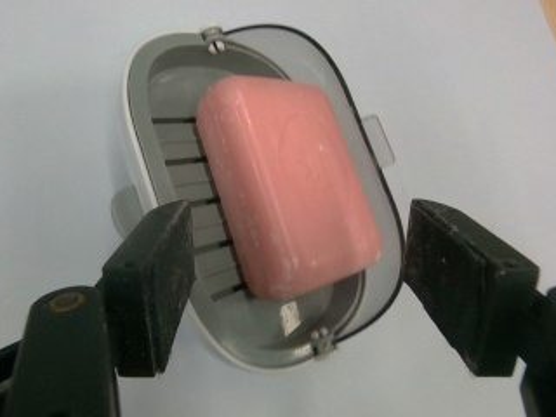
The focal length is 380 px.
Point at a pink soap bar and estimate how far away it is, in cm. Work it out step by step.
Pixel: (304, 235)
Edges: (252, 77), (322, 286)
Apparent size = √((322 − 252)² + (286 − 77)²) = 220 px
Real size ≈ 7.6 cm
Distance = focal length × real size / apparent size = 380 × 7.6 / 220 = 13.1 cm
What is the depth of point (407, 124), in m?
0.208
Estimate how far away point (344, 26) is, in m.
0.217
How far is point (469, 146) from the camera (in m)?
0.212
